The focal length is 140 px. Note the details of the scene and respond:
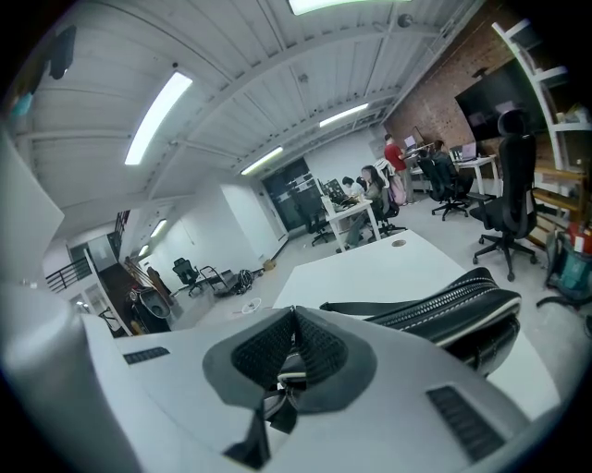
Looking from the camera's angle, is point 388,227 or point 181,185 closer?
point 388,227

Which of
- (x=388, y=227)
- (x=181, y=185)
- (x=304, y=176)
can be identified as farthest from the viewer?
(x=304, y=176)

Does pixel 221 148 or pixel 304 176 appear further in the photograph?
pixel 304 176

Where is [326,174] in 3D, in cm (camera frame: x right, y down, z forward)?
(95.2, -206.8, 398.8)

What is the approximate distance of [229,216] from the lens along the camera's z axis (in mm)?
3031

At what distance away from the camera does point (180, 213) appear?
128.07 inches

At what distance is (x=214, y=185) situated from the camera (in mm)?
2885

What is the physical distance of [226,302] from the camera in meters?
2.457

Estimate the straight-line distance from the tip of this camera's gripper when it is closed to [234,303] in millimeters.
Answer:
2698

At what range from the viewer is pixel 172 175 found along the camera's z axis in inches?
81.27

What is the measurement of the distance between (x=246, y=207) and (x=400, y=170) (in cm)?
381.7

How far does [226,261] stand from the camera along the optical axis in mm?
3360

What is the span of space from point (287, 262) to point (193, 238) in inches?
107.39

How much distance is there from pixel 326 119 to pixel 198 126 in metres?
2.425

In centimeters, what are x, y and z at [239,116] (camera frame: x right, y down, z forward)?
(-93.1, -203.3, 172.4)

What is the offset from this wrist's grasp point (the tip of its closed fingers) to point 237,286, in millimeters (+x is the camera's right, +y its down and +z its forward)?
(-1254, 932, 2661)

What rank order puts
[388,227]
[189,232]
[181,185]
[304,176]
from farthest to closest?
1. [304,176]
2. [189,232]
3. [181,185]
4. [388,227]

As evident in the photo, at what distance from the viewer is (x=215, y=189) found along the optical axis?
9.540 ft

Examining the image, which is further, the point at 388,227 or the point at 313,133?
the point at 313,133

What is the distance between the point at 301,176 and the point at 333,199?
3219 millimetres

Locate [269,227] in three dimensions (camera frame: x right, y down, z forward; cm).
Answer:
(-81.7, -40.8, 421.8)

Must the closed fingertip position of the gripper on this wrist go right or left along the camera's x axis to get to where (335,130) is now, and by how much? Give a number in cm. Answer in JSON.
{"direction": "right", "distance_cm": 116.8}

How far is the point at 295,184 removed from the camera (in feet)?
14.808

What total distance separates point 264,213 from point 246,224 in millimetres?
1064

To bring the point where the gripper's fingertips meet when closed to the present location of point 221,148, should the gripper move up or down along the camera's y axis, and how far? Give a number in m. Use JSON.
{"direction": "up", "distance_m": 1.936}

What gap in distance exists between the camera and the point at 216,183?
285.8 centimetres

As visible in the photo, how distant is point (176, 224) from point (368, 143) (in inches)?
247.90
